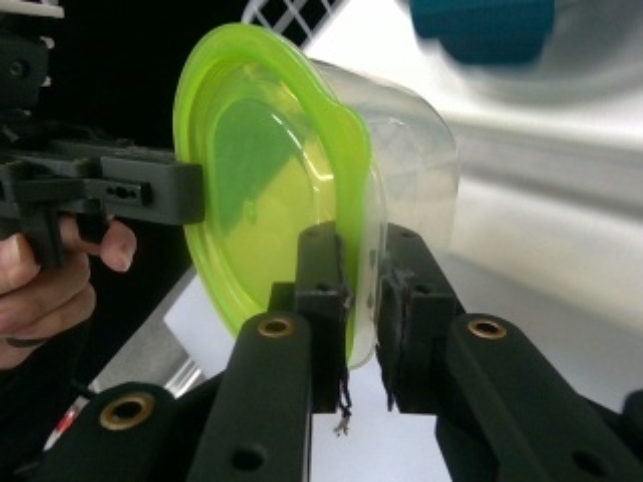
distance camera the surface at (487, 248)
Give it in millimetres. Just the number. 373
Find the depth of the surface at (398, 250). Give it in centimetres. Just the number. 9
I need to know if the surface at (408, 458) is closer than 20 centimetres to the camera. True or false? False
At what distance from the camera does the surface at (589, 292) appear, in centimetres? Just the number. 31
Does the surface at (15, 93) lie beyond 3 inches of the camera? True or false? True
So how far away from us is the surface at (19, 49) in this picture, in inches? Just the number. 8
